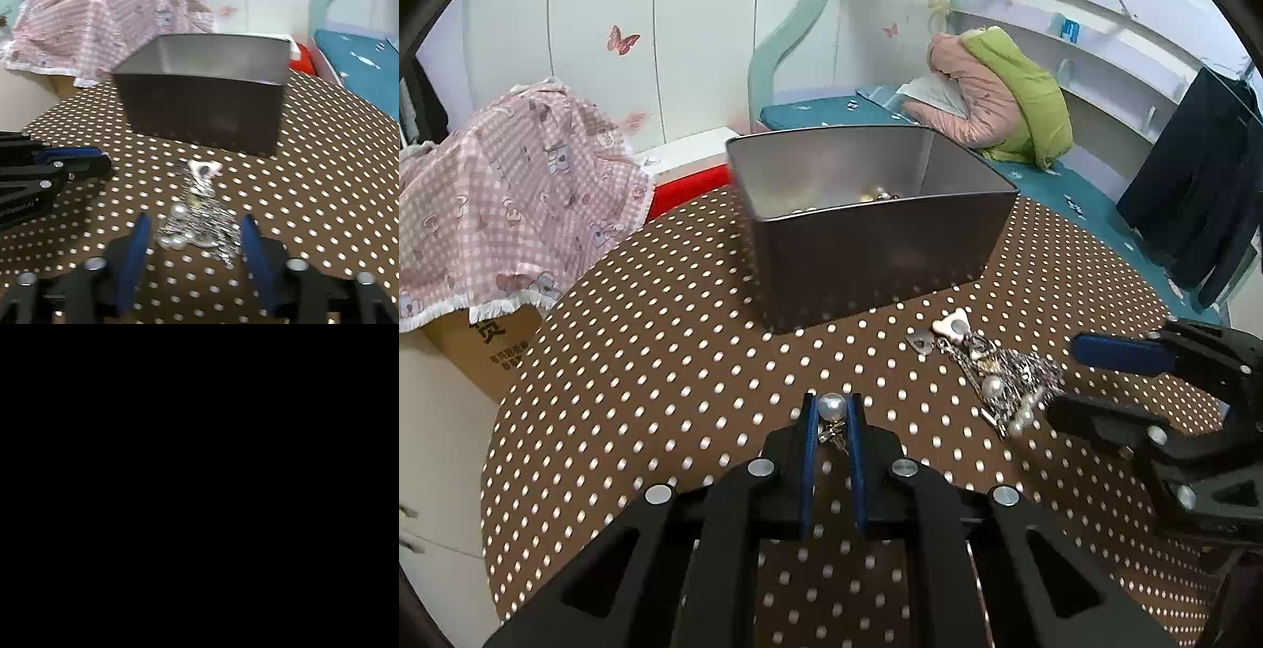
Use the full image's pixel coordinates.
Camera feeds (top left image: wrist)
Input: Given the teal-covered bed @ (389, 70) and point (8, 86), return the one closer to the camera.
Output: I'd say point (8, 86).
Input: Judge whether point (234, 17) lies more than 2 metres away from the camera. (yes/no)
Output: no
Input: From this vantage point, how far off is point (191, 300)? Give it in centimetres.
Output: Maybe 12 centimetres.
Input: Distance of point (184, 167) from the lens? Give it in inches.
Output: Around 8 inches.
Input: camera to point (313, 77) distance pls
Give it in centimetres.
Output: It's 27 centimetres away.
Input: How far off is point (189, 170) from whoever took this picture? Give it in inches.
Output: Roughly 8 inches from the viewpoint.
